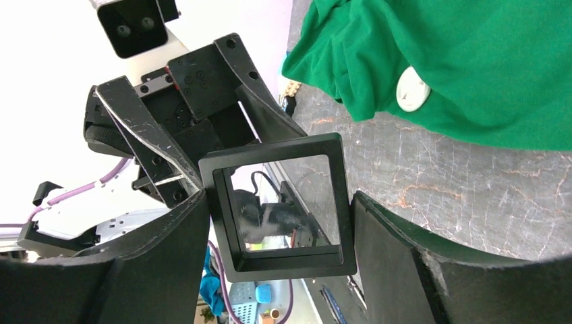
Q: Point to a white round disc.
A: 411,89
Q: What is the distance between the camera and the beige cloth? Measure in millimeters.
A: I can't answer that: there isn't a beige cloth in the photo.
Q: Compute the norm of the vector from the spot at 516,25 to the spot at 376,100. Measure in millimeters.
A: 126 mm.
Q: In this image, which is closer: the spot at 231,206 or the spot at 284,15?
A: The spot at 231,206.
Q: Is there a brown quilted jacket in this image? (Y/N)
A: N.
